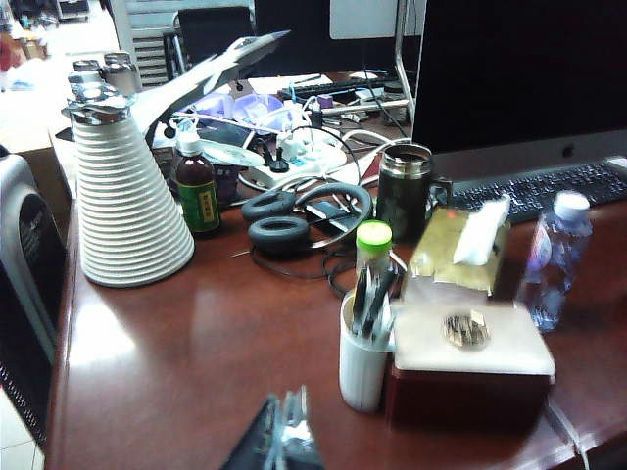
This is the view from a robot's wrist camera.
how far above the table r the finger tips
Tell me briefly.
I'd estimate 13.4 inches.
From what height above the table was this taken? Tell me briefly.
It's 16.6 inches up.
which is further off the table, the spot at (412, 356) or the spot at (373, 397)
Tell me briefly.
The spot at (412, 356) is higher.
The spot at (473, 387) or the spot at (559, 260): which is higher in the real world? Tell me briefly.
It's the spot at (559, 260).
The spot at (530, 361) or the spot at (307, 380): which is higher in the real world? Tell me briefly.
It's the spot at (530, 361).
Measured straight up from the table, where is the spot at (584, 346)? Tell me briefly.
Its height is 0.0 inches.
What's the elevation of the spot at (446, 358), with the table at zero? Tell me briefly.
It's 3.5 inches up.
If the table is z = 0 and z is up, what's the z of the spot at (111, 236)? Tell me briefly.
Its height is 3.1 inches.
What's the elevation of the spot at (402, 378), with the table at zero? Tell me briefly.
Its height is 3.1 inches.
